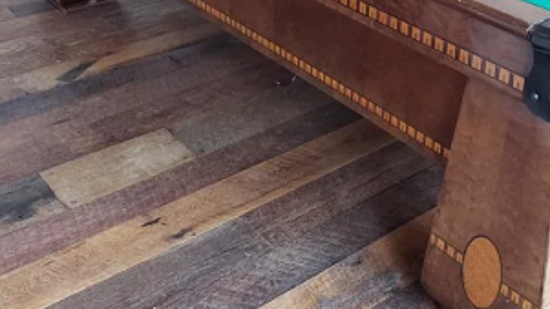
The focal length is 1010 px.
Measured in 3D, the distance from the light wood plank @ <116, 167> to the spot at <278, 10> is 74 cm.
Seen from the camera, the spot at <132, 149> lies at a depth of 317 cm.
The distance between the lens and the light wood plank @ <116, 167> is 308 cm.
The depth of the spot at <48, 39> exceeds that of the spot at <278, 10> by 103 cm.
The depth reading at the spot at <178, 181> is 303 cm.
